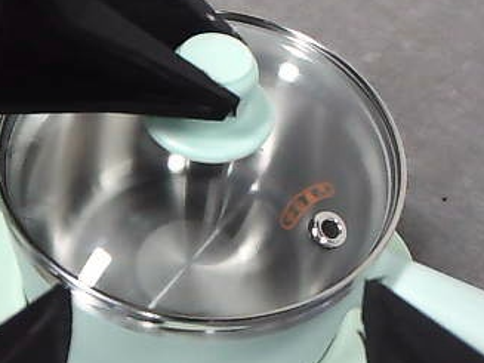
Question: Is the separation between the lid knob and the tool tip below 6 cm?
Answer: nope

